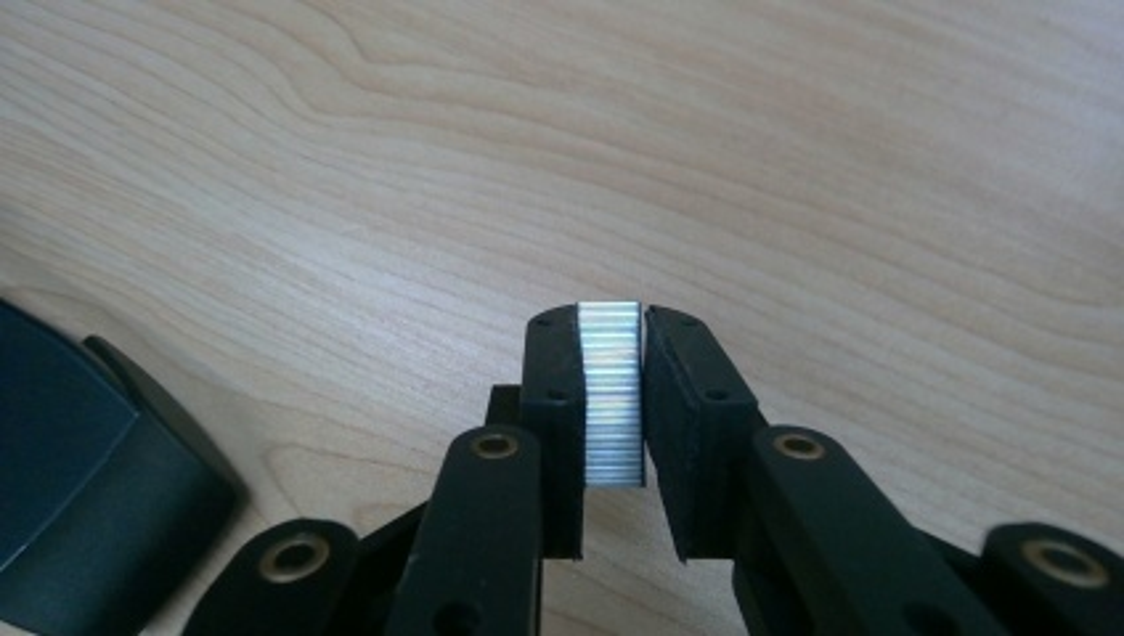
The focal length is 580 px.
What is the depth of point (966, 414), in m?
0.135
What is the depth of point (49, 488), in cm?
12.4
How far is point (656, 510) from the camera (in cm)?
13.0
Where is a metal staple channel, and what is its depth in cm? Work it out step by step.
Position in the image: (605, 319)
Opposite edges: (609, 302), (612, 485)
Span in the image = √((612 - 609)² + (485 - 302)²) = 183 px
Real span ≈ 3.4 cm
Distance = focal length × real span / span in the image = 580 × 3.4 / 183 = 10.8 cm
